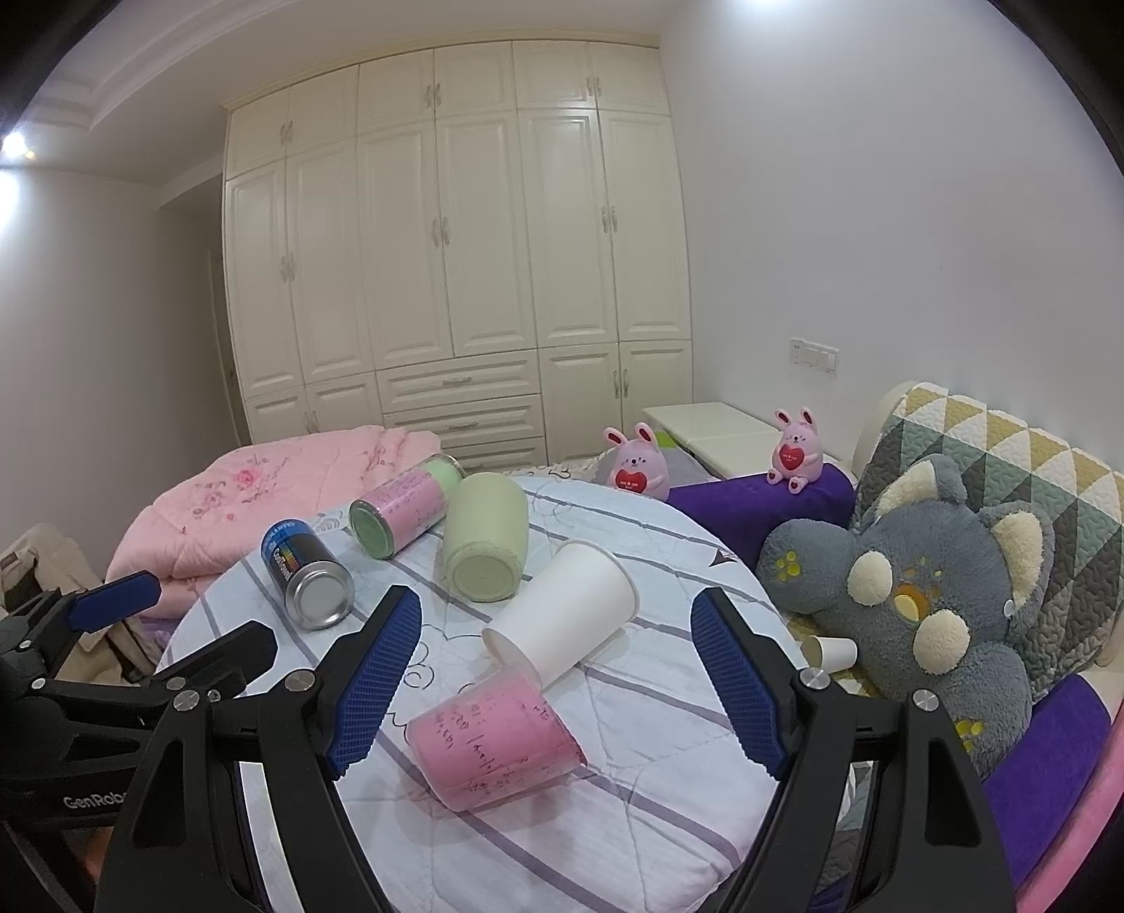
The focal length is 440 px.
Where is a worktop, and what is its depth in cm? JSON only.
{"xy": [633, 829], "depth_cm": 15.7}
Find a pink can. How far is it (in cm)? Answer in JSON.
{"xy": [404, 510], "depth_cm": 41.3}
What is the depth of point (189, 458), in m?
2.303
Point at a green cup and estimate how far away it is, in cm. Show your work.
Location: (485, 537)
Edge pixels: (443, 533), (528, 541)
Size in pixels = sqrt((528 - 443)^2 + (541 - 533)^2) = 85 px
Real size: about 7.0 cm
Distance = focal length * real size / size in pixels = 440 * 7.0 / 85 = 36.2 cm
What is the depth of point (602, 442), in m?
2.205
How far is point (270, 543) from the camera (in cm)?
34.1
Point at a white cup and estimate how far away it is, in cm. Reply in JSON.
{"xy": [563, 615], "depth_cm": 25.1}
